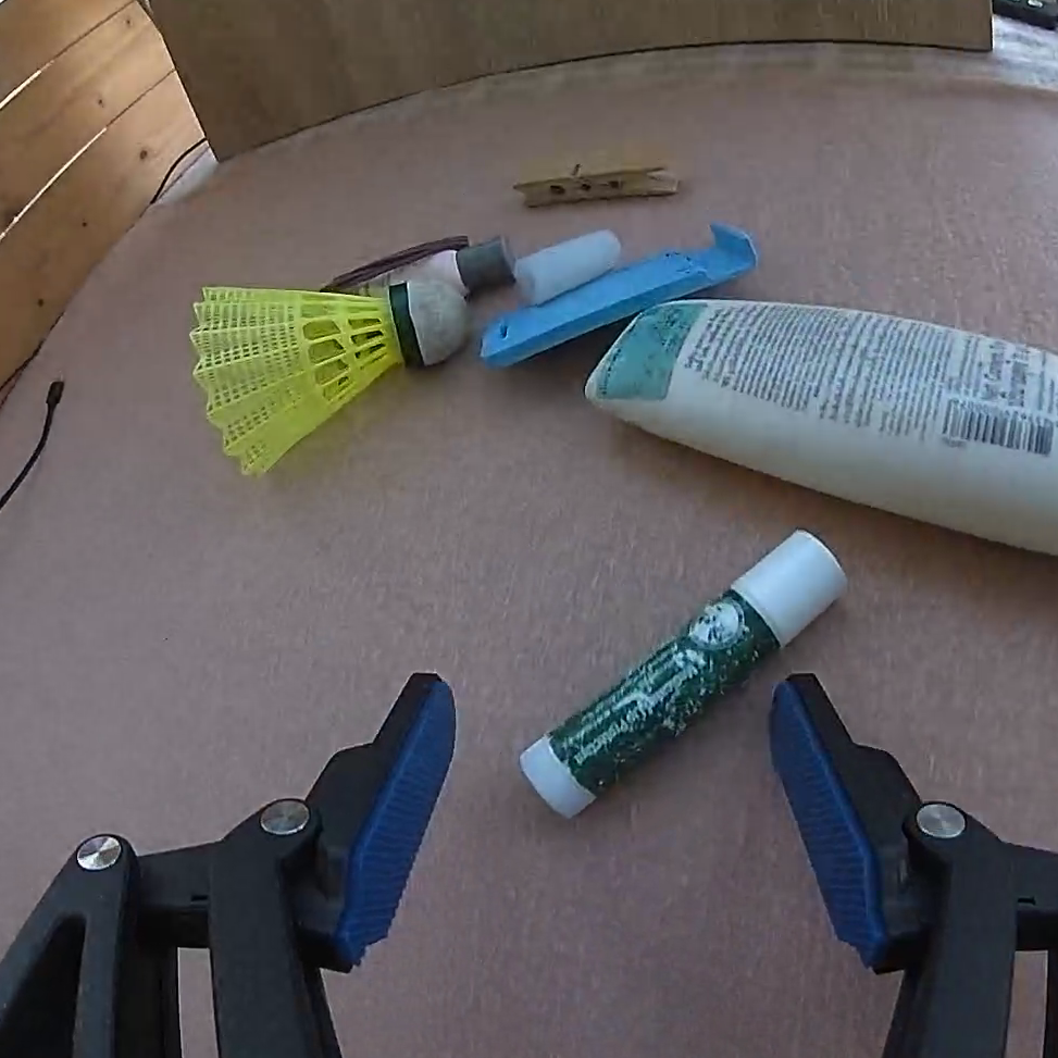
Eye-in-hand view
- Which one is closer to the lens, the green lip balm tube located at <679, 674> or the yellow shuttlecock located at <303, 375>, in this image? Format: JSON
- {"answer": "green lip balm tube"}
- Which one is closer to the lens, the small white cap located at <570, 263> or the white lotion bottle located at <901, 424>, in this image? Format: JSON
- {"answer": "white lotion bottle"}
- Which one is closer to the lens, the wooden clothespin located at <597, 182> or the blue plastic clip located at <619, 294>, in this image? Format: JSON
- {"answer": "blue plastic clip"}
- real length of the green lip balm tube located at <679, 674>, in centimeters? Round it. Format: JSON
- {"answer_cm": 7}
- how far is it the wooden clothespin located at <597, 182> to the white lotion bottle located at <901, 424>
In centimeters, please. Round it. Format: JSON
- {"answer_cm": 15}
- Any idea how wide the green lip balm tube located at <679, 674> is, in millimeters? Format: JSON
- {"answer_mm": 14}
